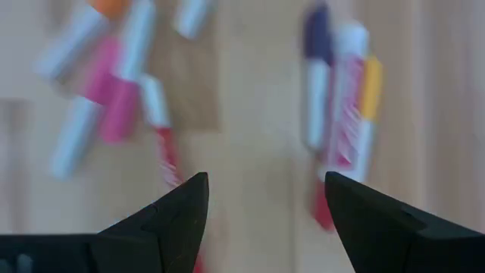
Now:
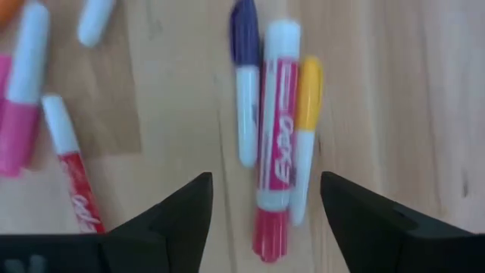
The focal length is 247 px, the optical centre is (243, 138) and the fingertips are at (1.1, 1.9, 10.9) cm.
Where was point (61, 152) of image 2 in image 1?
[157, 125]
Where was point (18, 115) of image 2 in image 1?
[126, 91]
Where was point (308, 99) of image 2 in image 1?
[370, 93]
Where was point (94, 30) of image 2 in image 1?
[192, 24]
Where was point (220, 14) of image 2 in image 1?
[292, 15]
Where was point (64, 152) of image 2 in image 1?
[159, 126]
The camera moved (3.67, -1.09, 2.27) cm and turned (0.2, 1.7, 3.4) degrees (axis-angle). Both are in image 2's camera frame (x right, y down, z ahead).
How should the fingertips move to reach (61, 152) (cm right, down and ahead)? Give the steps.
Same point in image 1: (157, 125)
Lens distortion: small
Without the rotation = (157, 125) rotated by (-0.2, -1.7, -3.4) degrees = (148, 131)
Shift in x = 148 - 61 = 87 px
Pixels from centre = 148 - 243 = -95 px
Depth = (focal length * move right - pixels from centre * move ahead) / shift = (247 * 3.67 - (-95) * 2.27) / 87 = (906.49 - (-215.65)) / 87 = 1122.14 / 87 = 12.9 cm
Right of the camera ≈ -9.7 cm
Down from the camera ≈ 0.7 cm
Offset = (right, down, depth) - fingertips = (-9.7, 0.7, 12.9) - (1.1, 1.9, 10.9) = (-10.8, -1.2, 2.0) cm
Between the fingers? no
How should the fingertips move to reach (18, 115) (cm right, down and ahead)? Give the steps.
Same point in image 1: (126, 91)
Lens distortion: small
Without the rotation = (126, 91) rotated by (-0.2, -1.7, -3.4) degrees = (114, 99)
Shift in x = 114 - 18 = 96 px
Pixels from centre = 114 - 243 = -129 px
Depth = (focal length * move right - pixels from centre * move ahead) / shift = (247 * 3.67 - (-129) * 2.27) / 96 = (906.49 - (-292.83)) / 96 = 1199.32 / 96 = 12.5 cm
Right of the camera = (x - centre x) * depth / focal length = (18 - 243) * 12.5 / 247 = -11.4 cm
Down from the camera = (y - centre y) * depth / focal length = (115 - 138) * 12.5 / 247 = -1.2 cm
Offset = (right, down, depth) - fingertips = (-11.4, -1.2, 12.5) - (1.1, 1.9, 10.9) = (-12.5, -3.1, 1.6) cm
Between the fingers? no
